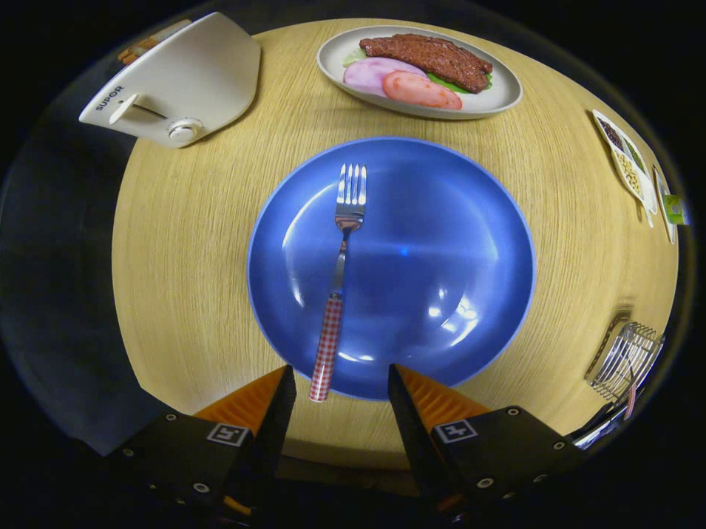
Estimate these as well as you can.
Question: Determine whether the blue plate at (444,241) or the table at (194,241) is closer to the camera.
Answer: Should be the blue plate.

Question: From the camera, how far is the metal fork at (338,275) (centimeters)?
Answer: That's 17.2 centimeters.

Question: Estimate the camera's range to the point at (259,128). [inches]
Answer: About 7.1 inches from the camera.

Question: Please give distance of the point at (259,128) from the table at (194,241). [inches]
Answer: That's roughly 5.4 inches.

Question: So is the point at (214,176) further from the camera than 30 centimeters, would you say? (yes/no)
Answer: No.

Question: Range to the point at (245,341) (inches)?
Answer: Depth: 8.0 inches.

